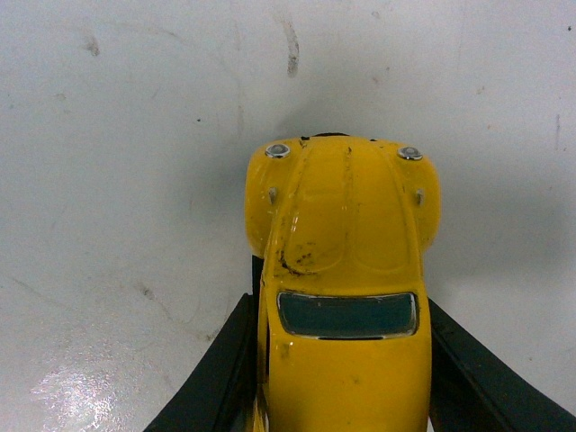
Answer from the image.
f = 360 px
Depth of the spot at column 450, row 121 from the viewer?
A) 110 millimeters
B) 339 millimeters
C) 193 millimeters
A) 110 millimeters
Is the camera more than 50 millimeters away from the spot at column 330, row 243?
A) Yes
B) No
A) Yes
Estimate the camera's range to the spot at column 286, row 204.
A) 78 millimeters
B) 156 millimeters
C) 110 millimeters
A) 78 millimeters
Tell me how far into the scene the spot at column 460, row 322 sits, measured from the camera.
A) 67 millimeters
B) 38 millimeters
C) 119 millimeters
C) 119 millimeters
